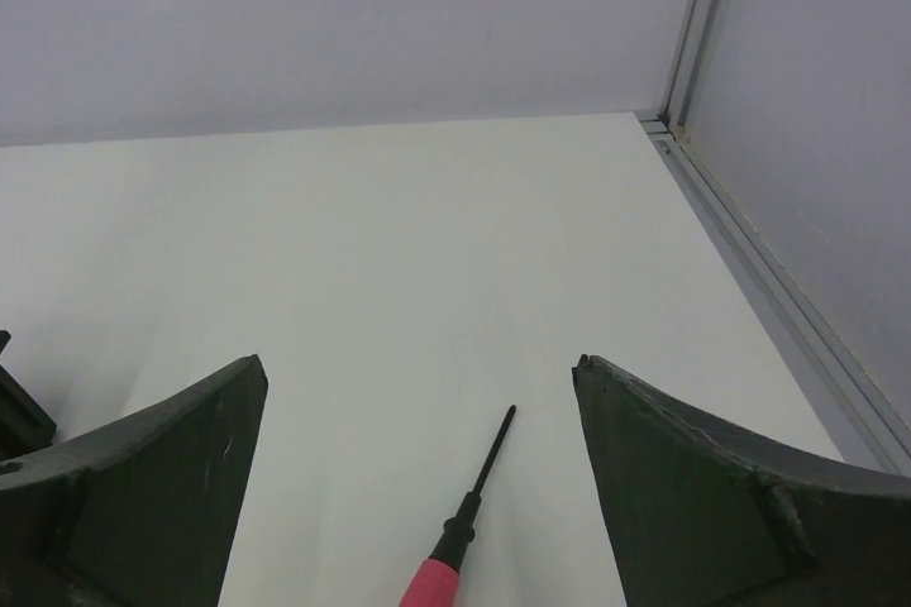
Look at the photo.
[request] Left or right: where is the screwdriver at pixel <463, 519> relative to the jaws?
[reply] right
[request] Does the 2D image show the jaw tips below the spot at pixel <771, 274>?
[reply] yes
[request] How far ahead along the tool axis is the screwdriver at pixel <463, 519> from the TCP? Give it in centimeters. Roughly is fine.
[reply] 1
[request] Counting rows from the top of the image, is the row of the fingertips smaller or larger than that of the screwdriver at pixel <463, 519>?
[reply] smaller
